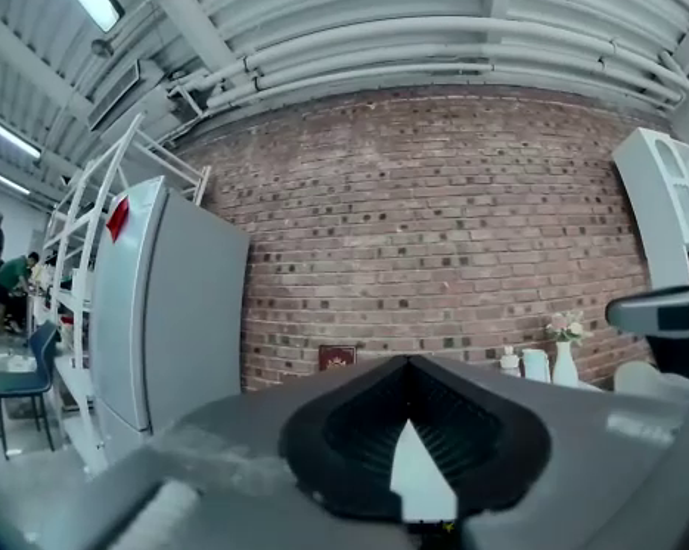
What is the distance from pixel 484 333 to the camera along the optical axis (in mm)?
791

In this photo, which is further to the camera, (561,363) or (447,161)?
(447,161)

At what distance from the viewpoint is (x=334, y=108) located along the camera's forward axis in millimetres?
1205

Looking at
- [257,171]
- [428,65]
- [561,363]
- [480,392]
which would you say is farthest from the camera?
[257,171]

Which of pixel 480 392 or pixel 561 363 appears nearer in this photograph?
pixel 480 392

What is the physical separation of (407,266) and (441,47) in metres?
1.221

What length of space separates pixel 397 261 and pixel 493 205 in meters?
0.525

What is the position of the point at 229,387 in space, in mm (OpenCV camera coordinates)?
(-544, 519, 991)

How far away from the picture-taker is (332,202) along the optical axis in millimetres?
1094

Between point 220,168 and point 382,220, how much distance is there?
1245mm

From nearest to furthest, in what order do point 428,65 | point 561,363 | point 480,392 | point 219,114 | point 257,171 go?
point 480,392
point 561,363
point 428,65
point 257,171
point 219,114

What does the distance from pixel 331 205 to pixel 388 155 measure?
400 millimetres

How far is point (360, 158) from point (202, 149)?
54.74 inches

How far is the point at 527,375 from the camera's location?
24.44 inches

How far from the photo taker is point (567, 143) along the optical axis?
0.700 m

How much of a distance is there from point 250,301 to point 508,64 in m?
1.998

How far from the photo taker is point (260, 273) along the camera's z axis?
1172mm

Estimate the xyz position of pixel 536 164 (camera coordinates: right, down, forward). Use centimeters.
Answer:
(95.2, -55.1, 76.5)

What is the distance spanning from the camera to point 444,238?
2.926 ft

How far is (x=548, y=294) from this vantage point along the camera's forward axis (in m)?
0.708

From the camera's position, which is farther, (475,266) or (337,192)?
(337,192)

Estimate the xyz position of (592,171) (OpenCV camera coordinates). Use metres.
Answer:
(1.303, -0.527, 0.639)

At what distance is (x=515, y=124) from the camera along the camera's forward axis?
2.681 ft
